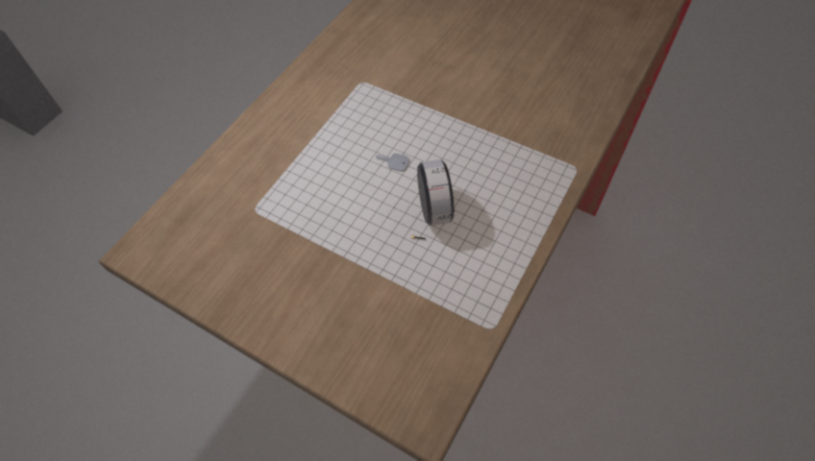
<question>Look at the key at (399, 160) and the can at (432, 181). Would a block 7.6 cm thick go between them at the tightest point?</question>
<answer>No.</answer>
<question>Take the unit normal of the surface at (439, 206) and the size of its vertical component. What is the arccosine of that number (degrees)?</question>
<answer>Approx. 62 deg.</answer>
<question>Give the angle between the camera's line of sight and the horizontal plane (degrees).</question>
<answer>Approx. 58 deg.</answer>
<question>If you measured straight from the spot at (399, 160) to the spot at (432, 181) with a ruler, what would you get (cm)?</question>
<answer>Approx. 13.4 cm.</answer>
